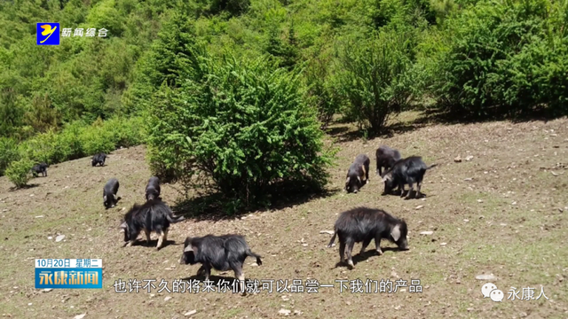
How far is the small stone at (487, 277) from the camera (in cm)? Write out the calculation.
Endpoints: (475, 277), (496, 277)
True size ≈ 28.3 cm
Size in the image = 496 - 475 = 21 px
Focal length ≈ 440 px
Depth = focal length × true size / size in the image = 440 × 28.3 / 21 = 593.0 cm
